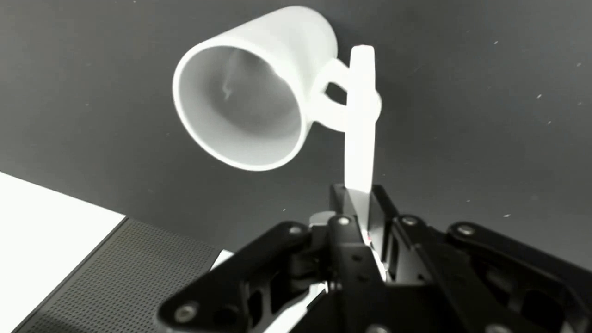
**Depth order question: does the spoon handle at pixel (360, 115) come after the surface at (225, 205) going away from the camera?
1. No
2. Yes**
1.

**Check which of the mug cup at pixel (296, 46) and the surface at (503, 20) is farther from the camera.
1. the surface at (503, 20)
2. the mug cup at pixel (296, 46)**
1.

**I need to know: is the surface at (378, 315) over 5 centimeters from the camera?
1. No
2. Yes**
2.

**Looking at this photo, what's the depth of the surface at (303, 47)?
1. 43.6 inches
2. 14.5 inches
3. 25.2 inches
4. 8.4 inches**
4.

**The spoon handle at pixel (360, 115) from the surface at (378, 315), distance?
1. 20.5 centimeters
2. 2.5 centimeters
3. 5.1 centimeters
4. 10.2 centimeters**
4.

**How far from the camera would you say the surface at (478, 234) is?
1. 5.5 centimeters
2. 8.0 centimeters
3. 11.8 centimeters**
3.

